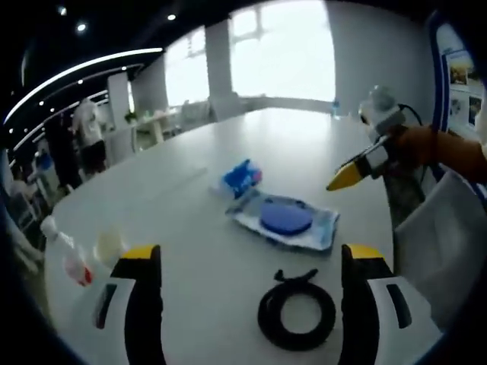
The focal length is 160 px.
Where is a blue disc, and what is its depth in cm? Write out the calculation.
Pixel: (286, 220)
Edges: (260, 216), (311, 223)
Apparent size = sqrt((311 - 260)^2 + (223 - 216)^2) = 51 px
Actual size: about 10.0 cm
Depth = focal length * actual size / apparent size = 160 * 10.0 / 51 = 31.4 cm
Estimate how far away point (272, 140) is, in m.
0.760
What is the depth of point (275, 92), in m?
2.193
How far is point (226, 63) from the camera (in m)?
2.353
